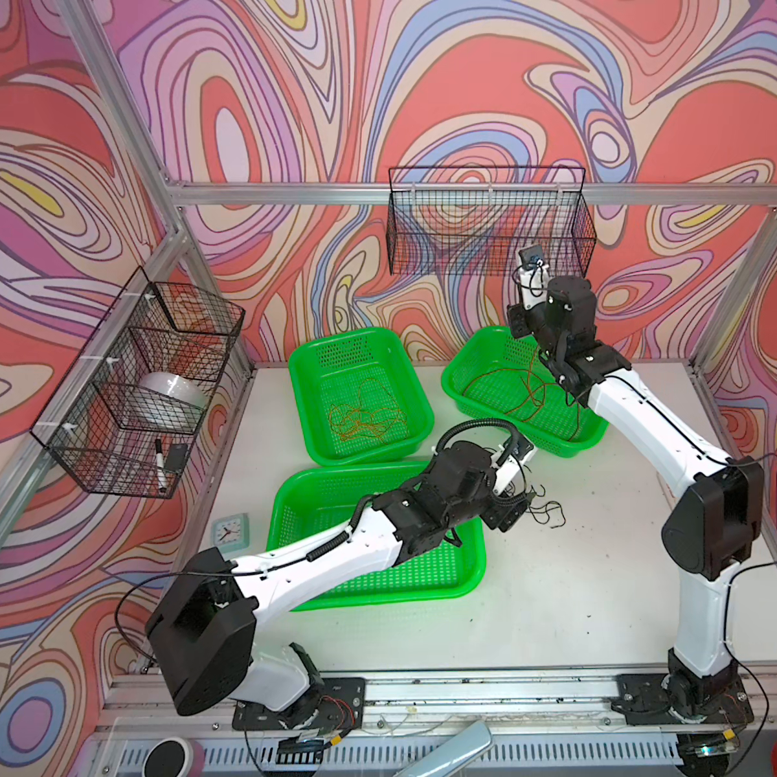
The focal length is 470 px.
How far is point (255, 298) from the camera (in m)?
1.12
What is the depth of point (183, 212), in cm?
94.0
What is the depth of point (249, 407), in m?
1.15
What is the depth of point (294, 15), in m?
0.74
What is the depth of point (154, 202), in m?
0.90
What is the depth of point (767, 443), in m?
1.02
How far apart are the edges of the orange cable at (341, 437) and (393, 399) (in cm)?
15.6
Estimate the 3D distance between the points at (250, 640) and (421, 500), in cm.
25.5
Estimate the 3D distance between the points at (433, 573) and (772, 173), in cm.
101.2
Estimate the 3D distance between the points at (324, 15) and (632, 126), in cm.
55.6
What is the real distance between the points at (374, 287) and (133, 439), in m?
0.58
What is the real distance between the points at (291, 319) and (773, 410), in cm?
111.2
